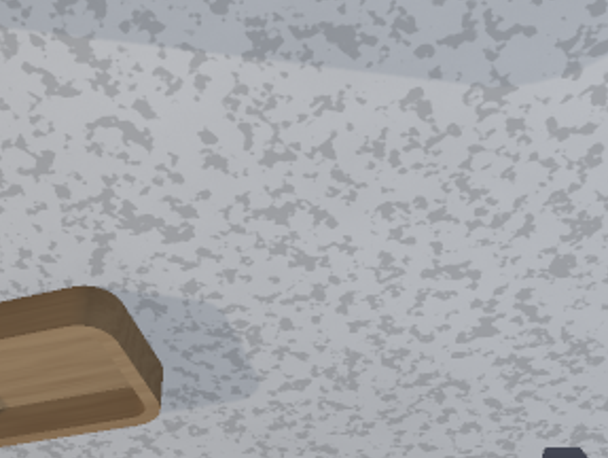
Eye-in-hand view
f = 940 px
Operator: please estimate depth for the tray at column 24, row 376
[mm] Roughly is fine. Just the number.
Robot: 360
Operator: please estimate depth for the surface at column 11, row 102
[mm] Roughly is fine. Just the number.
Robot: 267
Operator: please estimate depth for the surface at column 471, row 446
[mm] Roughly is fine. Just the number.
Robot: 412
Operator: please estimate depth for the surface at column 83, row 132
[mm] Roughly is fine. Just the number.
Robot: 276
Operator: please estimate depth for the surface at column 3, row 18
[mm] Roughly is fine. Just the number.
Robot: 246
Operator: How far does the tray at column 24, row 376 sit from the surface at column 11, row 102? [mm] Roughly is fine. Just the number.
Robot: 136
